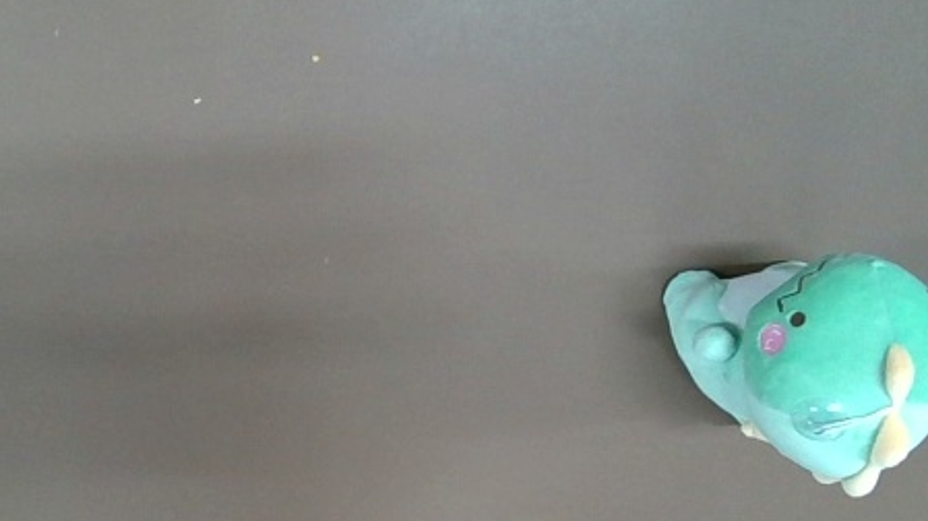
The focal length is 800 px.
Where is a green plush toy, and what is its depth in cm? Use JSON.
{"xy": [829, 354], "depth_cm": 40.8}
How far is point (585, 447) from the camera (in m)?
0.616
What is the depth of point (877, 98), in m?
0.516
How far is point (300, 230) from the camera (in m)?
0.560
